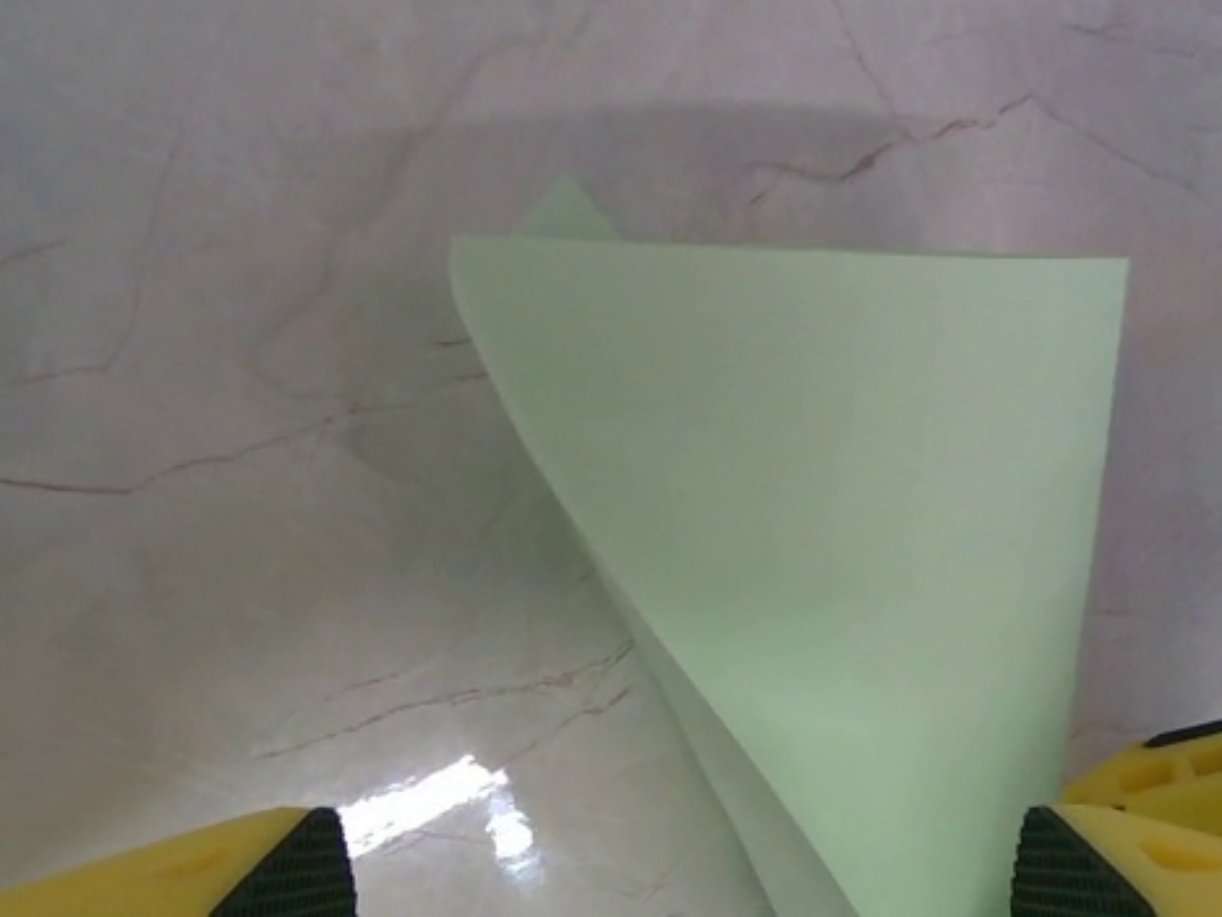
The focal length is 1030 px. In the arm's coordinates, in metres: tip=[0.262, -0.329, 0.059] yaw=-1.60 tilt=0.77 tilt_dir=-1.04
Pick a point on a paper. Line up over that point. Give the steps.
Paper: at (823, 466)
Going straight down, the gripper lands at: (464, 743)
Offset right in the picture ≈ 0.049 m
Offset up in the picture ≈ 0.032 m
Picture right, in the arm's axes = (cos(yaw), sin(yaw)) = (cos(-1.60), sin(-1.60)) = (-0.029, -1.000)
Picture up, in the arm's axes = (-sin(yaw), cos(yaw)) = (1.000, -0.029)
Move = offset right × picture right + offset up × picture up = 0.049 × (-0.029, -1.000) + 0.032 × (1.000, -0.029) = (0.031, -0.050) m
Goal = tip + move = (0.262, -0.329) + (0.031, -0.050) = (0.293, -0.379) m
Length of the move = √(0.031² + (-0.050)²) = 0.059 m
Lined up before moving (within 0.02 m)? 0.059 ≥ 0.02, so no
